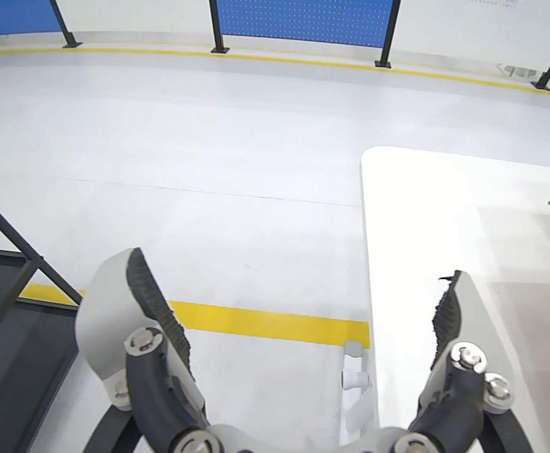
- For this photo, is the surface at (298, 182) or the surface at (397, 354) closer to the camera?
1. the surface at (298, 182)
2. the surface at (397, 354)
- 2
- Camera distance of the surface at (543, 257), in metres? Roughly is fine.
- 0.3 metres
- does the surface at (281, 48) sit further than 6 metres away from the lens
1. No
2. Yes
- 1
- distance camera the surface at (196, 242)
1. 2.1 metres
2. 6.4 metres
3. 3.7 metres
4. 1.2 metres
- 4
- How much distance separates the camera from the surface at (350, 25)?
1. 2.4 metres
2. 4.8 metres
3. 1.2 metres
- 1
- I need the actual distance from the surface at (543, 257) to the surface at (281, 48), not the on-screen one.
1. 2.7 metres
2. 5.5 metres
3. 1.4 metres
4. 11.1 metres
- 1
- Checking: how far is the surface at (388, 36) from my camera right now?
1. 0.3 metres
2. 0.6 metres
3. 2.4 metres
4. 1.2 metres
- 3
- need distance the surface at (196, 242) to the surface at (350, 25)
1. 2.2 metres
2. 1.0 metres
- 1
